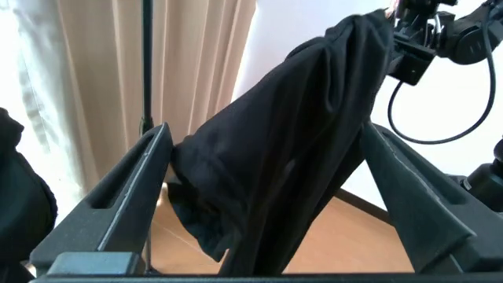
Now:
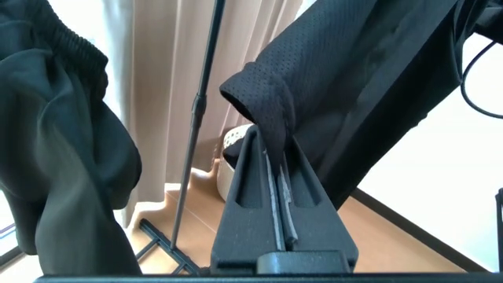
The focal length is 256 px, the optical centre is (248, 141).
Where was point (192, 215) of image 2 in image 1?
[167, 231]
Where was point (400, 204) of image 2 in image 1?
[371, 195]
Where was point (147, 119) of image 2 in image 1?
[104, 143]
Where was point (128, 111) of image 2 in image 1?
[78, 139]
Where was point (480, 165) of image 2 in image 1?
[436, 150]
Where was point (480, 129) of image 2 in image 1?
[431, 117]
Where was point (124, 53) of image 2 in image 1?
[63, 86]
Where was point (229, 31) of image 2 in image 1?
[178, 47]
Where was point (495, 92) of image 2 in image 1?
[439, 82]
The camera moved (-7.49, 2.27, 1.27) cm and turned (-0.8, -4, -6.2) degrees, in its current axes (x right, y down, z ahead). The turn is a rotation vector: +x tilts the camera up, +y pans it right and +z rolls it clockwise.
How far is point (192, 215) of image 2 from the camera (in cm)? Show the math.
In image 1: (167, 231)
Lens distortion: small
With the camera's turn undone = (167, 231) rotated by (0.8, 4, 6.2) degrees = (178, 217)
Shift in x = 178 − 192 = -14 px
Pixels from centre = 178 − 248 = -70 px
Depth = (focal length × move right − pixels from centre × move ahead) / shift = (256 × (-7.49) − (-70) × 1.27) / (-14) = (-1917.44 − (-88.9)) / (-14) = -1828.54 / (-14) = 130.6 cm
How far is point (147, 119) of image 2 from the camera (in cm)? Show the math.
In image 1: (104, 143)
Lens distortion: small
With the camera's turn undone = (104, 143) rotated by (0.8, 4, 6.2) degrees = (127, 125)
Shift in x = 127 − 147 = -20 px
Pixels from centre = 127 − 248 = -121 px
Depth = (focal length × move right − pixels from centre × move ahead) / shift = (256 × (-7.49) − (-121) × 1.27) / (-20) = (-1917.44 − (-153.67)) / (-20) = -1763.77 / (-20) = 88.2 cm
